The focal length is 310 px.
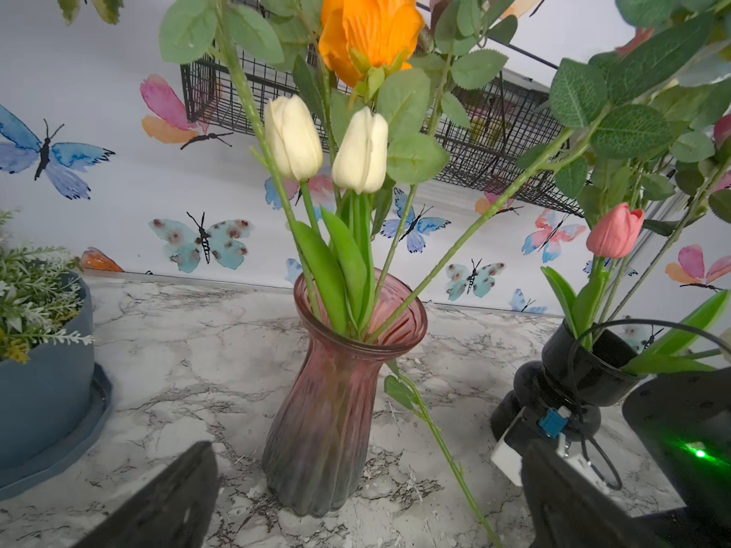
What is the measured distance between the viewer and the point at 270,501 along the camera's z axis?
293 mm

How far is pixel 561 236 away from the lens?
69.8cm

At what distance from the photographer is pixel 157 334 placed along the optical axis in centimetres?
40.7

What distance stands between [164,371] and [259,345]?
0.385 feet

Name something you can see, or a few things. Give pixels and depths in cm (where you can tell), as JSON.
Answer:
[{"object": "blue connector", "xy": [550, 420]}, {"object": "green light", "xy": [699, 453], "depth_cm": 15.2}]

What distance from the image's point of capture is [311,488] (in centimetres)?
25.9

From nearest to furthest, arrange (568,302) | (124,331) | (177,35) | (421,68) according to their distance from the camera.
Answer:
(177,35) → (421,68) → (568,302) → (124,331)

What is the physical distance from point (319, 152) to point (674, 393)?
25.1 centimetres

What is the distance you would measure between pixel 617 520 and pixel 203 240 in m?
0.566

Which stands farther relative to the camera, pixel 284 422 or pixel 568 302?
pixel 568 302

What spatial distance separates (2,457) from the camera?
0.795 feet

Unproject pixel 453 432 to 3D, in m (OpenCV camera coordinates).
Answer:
(0.121, 0.204, 0.417)

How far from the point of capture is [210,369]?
38.8 centimetres

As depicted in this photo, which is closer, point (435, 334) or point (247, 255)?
point (247, 255)

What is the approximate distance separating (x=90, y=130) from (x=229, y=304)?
0.279 meters

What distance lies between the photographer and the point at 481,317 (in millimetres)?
679

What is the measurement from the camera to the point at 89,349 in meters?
0.271

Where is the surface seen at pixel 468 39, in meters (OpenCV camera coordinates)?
(0.085, -0.179, 0.254)
